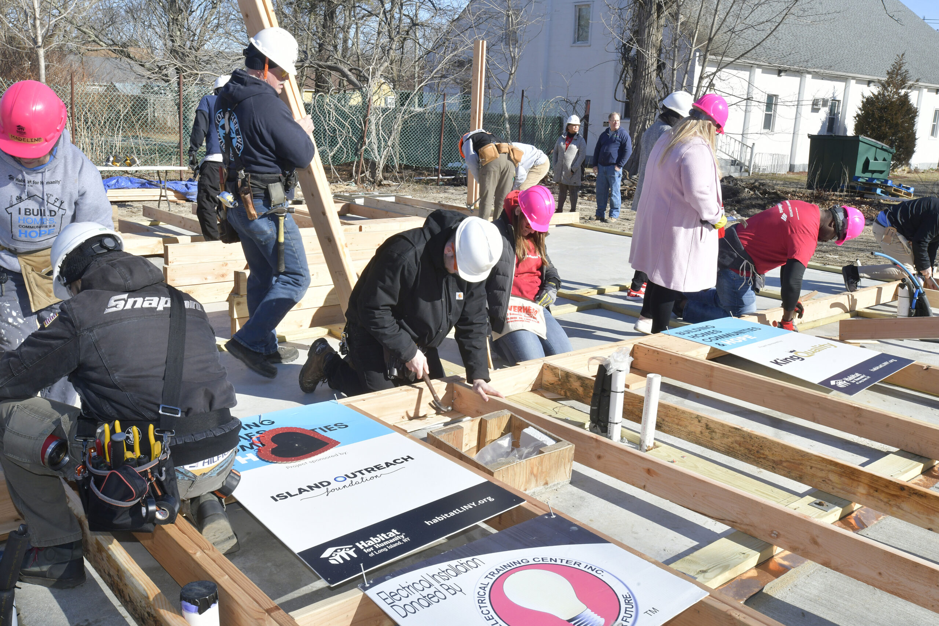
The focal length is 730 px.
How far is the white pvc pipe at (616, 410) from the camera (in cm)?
345.1
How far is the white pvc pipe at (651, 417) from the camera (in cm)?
343.0
